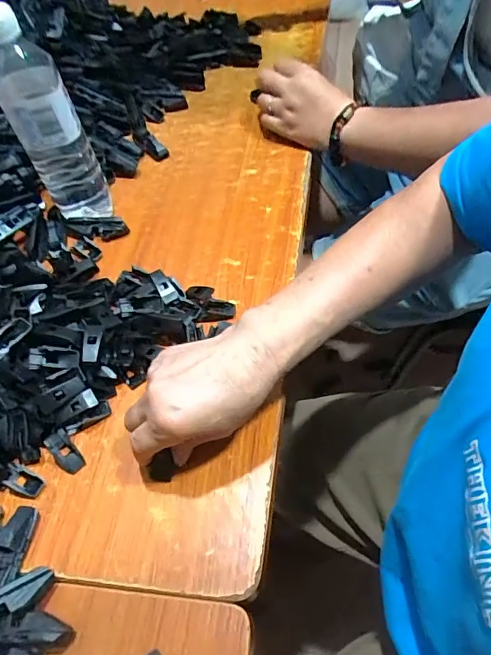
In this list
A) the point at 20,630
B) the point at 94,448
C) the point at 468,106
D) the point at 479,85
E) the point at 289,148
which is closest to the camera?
the point at 20,630

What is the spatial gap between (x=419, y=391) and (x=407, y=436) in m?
0.07

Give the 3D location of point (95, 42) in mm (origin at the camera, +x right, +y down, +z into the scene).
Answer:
(-234, -444, 793)

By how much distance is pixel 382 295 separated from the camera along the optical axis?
1.167 feet

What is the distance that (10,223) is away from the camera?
1.870 feet

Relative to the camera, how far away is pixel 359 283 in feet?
1.16

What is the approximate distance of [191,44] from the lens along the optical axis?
0.81m

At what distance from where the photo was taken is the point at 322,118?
61.8 centimetres

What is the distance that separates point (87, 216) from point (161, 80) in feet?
0.96

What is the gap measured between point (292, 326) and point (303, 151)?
37.4cm

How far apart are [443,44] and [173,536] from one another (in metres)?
0.60

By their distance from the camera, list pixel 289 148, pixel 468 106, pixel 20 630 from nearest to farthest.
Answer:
pixel 20 630, pixel 468 106, pixel 289 148

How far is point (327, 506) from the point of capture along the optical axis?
474mm

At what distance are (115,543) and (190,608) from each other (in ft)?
0.26

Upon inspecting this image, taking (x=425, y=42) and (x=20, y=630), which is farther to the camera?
(x=425, y=42)

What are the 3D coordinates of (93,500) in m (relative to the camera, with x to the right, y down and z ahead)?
(-0.126, 0.145, 0.380)

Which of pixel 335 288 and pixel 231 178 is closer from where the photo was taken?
pixel 335 288

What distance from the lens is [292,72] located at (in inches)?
24.43

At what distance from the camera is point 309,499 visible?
1.635ft

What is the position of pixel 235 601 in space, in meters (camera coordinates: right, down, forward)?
(-0.007, 0.198, 0.319)

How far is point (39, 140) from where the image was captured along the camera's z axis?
20.03 inches

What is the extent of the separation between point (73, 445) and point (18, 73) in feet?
1.23

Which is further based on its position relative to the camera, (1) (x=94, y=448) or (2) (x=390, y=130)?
(2) (x=390, y=130)
